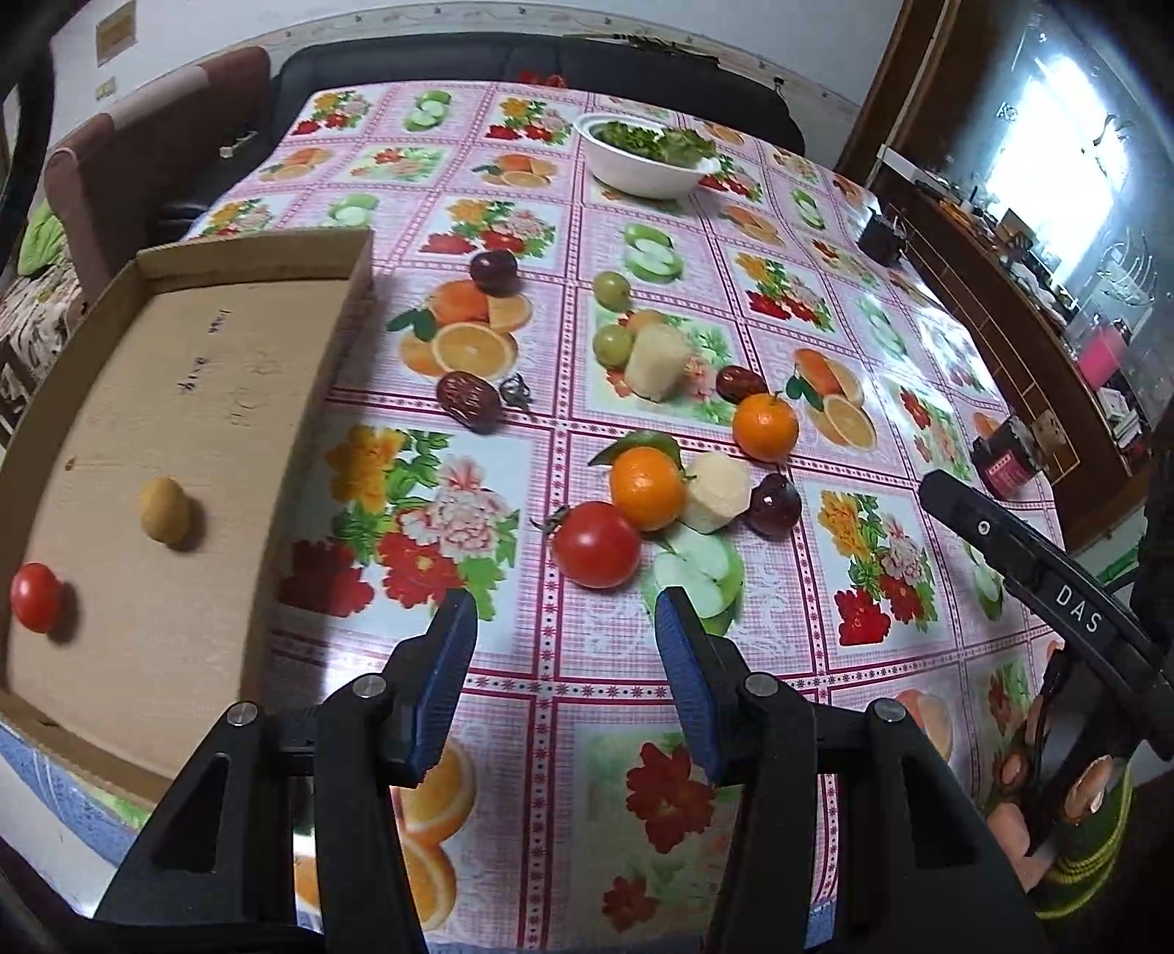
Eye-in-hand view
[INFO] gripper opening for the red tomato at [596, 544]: 3.0cm
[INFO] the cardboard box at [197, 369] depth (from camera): 18.5cm
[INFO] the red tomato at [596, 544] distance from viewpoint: 15.8cm
